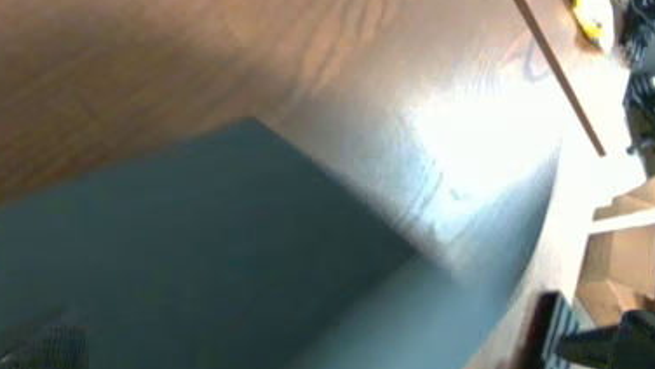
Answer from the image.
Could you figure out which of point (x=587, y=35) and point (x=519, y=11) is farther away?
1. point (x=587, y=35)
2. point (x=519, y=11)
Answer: 1.
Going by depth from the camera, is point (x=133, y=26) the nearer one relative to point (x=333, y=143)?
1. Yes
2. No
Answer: 1.
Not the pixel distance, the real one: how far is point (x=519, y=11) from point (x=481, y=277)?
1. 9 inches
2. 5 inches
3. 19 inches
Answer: 3.
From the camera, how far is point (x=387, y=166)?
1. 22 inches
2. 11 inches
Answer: 1.
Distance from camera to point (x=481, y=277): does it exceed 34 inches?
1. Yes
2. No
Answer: 2.
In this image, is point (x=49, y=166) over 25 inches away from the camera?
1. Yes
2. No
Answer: 2.
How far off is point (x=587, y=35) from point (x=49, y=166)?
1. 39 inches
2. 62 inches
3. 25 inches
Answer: 1.
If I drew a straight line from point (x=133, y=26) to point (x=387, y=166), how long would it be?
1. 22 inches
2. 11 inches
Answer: 2.
